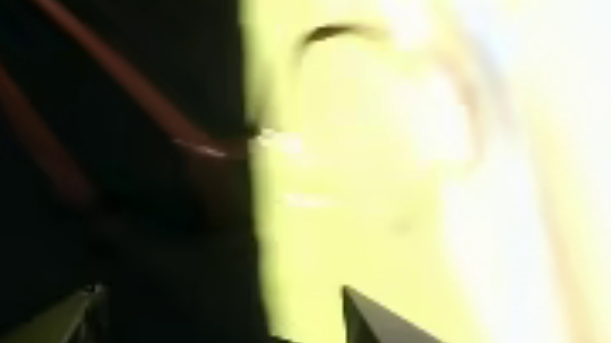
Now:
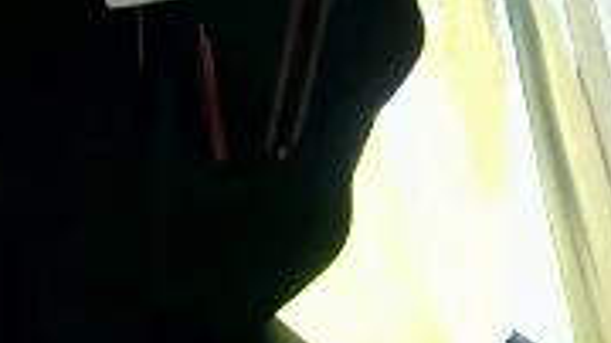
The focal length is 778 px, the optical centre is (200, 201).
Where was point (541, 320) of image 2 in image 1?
[512, 342]
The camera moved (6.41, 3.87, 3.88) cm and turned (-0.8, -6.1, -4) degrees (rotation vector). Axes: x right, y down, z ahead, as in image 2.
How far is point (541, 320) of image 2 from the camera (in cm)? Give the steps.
In image 1: (512, 342)
Lens distortion: small
Corrected for the turn = (512, 342) rotated by (0.8, 6.1, 4) degrees = (601, 363)
Parallax in x = 601 − 541 = 60 px
Pixels from centre = 601 − 200 = 401 px
Depth = (focal length × move right − pixels from centre × move ahead) ÷ parallax = (778 × 6.41 − 401 × 3.88) ÷ 60 = (4986.98 − 1555.88) ÷ 60 = 3431.1 ÷ 60 = 57.2 cm
